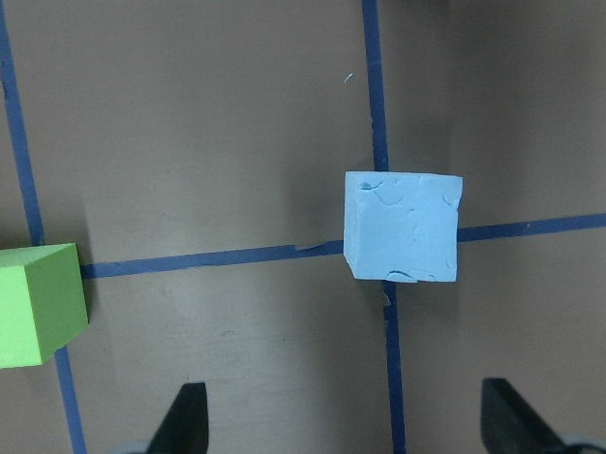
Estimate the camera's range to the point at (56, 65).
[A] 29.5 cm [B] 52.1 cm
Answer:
A
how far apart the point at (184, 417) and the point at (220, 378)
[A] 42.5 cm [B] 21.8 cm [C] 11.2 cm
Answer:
B
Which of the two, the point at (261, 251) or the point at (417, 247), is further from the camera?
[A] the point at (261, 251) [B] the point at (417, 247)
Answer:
A
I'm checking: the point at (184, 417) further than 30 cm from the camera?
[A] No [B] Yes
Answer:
A
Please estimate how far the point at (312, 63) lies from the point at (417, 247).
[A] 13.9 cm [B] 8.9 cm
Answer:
A
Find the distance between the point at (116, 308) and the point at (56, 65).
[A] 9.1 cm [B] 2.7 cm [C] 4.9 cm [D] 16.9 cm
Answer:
D
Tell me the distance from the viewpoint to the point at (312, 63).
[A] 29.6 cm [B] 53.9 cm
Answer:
A
